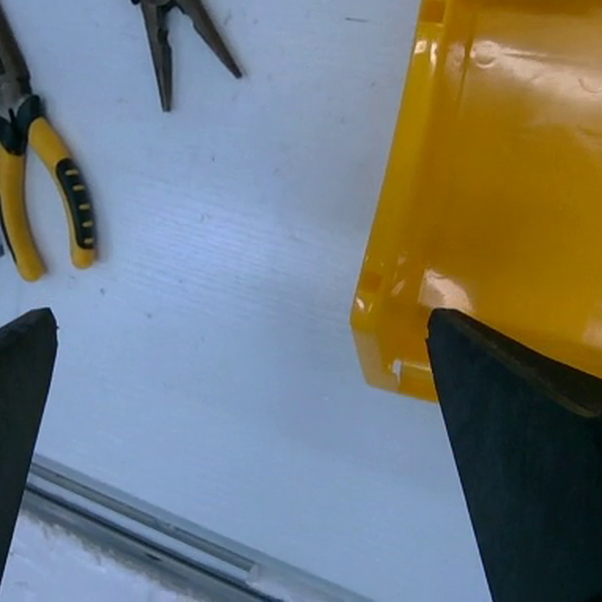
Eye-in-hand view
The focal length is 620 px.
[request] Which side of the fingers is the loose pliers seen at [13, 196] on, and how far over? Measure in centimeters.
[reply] Looks like 12.8 cm left.
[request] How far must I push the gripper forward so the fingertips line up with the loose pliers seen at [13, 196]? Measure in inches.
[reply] 6.4 in or so.
